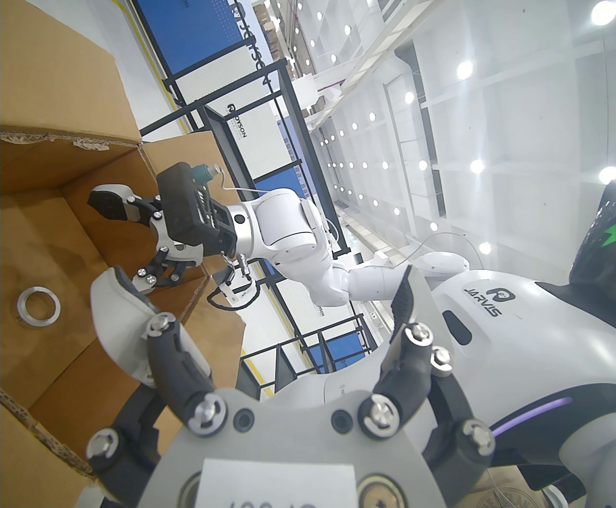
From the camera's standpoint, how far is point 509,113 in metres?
3.374

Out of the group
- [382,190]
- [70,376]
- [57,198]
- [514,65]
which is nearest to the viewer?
[70,376]

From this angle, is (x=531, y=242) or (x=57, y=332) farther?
(x=531, y=242)

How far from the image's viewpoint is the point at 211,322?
34.1cm

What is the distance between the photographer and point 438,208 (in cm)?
506.3

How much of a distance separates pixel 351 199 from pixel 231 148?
6.048 metres

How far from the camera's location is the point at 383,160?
18.524 ft

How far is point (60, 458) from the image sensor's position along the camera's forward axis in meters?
0.121

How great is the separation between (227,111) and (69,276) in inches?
115.92

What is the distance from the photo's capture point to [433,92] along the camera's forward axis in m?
4.123

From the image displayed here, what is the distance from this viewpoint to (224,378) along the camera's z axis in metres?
0.310

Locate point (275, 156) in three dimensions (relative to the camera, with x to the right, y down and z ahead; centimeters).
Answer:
(-24.2, -129.1, 290.1)

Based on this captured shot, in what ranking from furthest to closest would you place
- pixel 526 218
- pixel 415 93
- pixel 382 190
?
pixel 382 190 → pixel 415 93 → pixel 526 218

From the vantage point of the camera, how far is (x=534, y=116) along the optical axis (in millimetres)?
3084

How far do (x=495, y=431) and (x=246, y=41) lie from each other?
11.309ft

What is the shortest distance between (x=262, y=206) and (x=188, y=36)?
3.252m

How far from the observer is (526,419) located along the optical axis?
0.797 ft

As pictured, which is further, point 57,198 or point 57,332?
point 57,198

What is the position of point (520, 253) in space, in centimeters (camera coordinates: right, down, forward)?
(407.1, -8.8, 392.6)

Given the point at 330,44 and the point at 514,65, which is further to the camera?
the point at 330,44

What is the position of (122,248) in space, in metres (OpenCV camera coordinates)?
(-0.289, -0.015, 0.378)

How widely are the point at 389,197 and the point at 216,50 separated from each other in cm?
498.5

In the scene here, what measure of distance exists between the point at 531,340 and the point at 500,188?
17.057 ft
